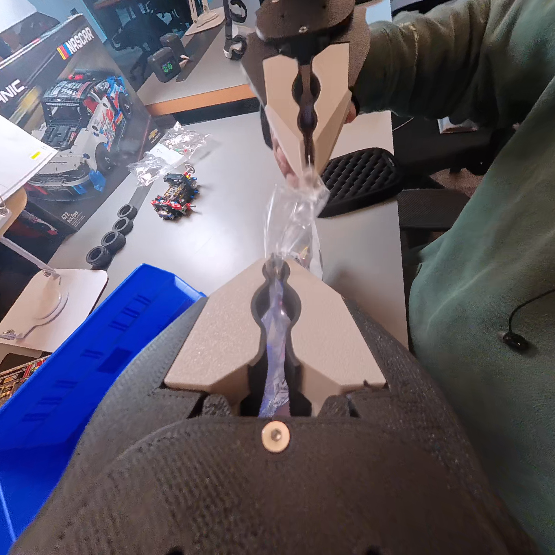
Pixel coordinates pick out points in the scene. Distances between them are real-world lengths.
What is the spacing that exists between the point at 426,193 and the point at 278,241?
46.7cm

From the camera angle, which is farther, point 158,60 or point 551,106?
point 158,60

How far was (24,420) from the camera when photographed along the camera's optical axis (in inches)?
11.25

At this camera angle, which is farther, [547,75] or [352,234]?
[352,234]

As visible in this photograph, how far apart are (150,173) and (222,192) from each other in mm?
205

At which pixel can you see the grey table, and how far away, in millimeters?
(228,234), 452 millimeters

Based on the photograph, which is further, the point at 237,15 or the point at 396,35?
the point at 237,15

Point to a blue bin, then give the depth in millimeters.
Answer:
[90, 345], 312 millimeters

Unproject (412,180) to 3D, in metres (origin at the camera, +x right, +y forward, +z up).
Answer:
(0.542, 0.937, 0.389)

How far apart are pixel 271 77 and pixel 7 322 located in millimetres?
675

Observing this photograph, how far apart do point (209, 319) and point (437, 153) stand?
960mm

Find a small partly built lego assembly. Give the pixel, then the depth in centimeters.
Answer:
[177,195], 50.0 centimeters

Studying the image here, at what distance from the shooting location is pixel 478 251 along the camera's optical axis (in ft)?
0.81

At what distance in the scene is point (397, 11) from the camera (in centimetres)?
79.1

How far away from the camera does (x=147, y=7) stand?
2.73 meters

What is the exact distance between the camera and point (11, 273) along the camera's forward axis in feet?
5.61

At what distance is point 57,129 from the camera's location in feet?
1.65

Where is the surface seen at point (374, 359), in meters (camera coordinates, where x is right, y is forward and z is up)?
(0.030, 0.072, -0.025)

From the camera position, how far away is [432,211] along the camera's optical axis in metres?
0.44

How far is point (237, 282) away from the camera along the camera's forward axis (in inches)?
4.18
